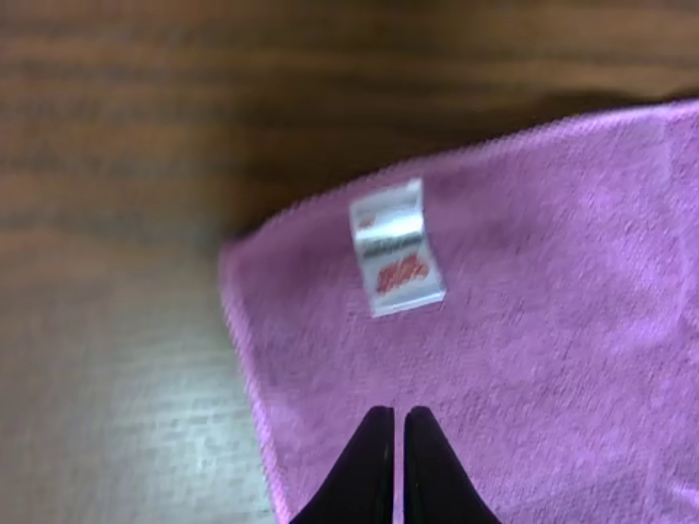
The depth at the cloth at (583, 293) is 0.148 m.
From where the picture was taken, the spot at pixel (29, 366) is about 0.135 m away.
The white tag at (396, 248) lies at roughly 0.138 m from the camera.
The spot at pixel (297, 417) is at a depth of 0.143 m.
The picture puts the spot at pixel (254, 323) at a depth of 0.138 m.
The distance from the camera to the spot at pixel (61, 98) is 0.128 m.
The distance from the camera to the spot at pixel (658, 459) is 0.152 m.
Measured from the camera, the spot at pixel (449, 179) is 0.138 m away.
